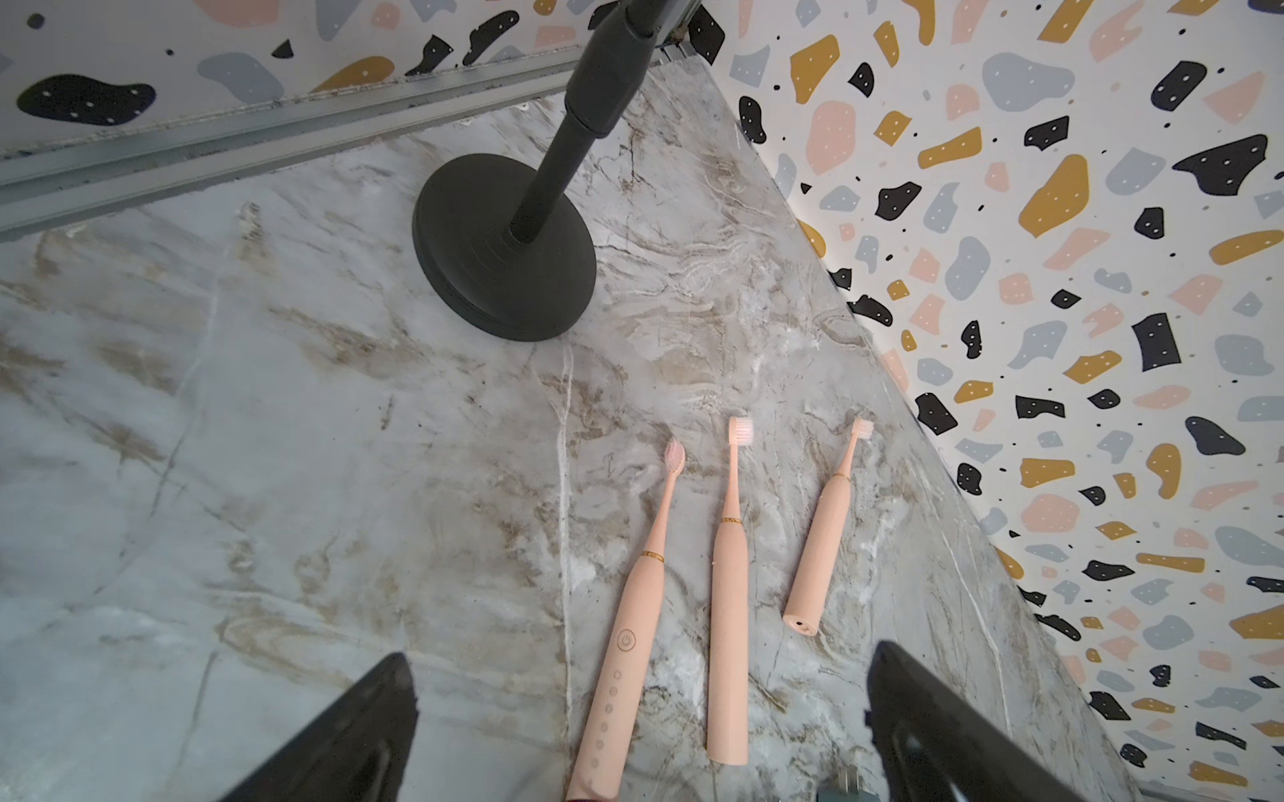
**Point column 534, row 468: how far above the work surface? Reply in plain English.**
Relative to the work surface, the height of point column 534, row 468 is 0.0 centimetres.

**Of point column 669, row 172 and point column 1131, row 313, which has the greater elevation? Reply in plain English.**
The one that's higher is point column 1131, row 313.

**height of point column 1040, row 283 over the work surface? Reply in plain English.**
Point column 1040, row 283 is 14.5 centimetres above the work surface.

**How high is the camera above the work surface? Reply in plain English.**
The lens's height over the work surface is 25.0 centimetres.

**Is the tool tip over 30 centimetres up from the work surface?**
no

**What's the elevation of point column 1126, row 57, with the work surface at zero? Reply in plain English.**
Point column 1126, row 57 is 24.4 centimetres above the work surface.

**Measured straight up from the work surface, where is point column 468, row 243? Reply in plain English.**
Point column 468, row 243 is 1.7 centimetres above the work surface.

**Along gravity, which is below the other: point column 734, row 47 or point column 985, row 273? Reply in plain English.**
Of point column 734, row 47 and point column 985, row 273, point column 734, row 47 is lower.

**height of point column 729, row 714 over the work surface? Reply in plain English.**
Point column 729, row 714 is 2.1 centimetres above the work surface.

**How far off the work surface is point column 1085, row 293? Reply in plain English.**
Measured up from the work surface, point column 1085, row 293 is at 16.9 centimetres.

